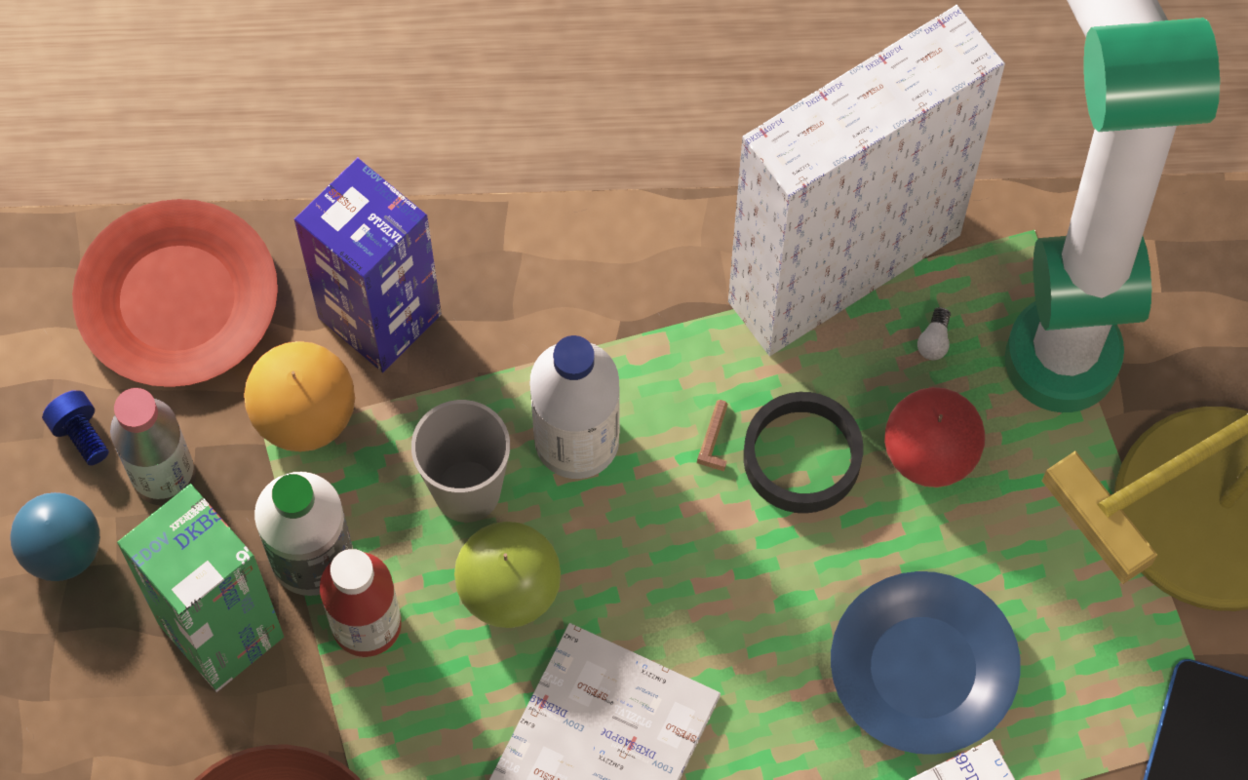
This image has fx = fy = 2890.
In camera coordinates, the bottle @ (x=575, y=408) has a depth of 2.1m.
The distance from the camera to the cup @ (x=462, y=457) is 2.2m.
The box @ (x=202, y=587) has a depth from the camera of 2.0m.
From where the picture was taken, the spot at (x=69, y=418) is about 2.2m away.
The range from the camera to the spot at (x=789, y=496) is 2.2m.
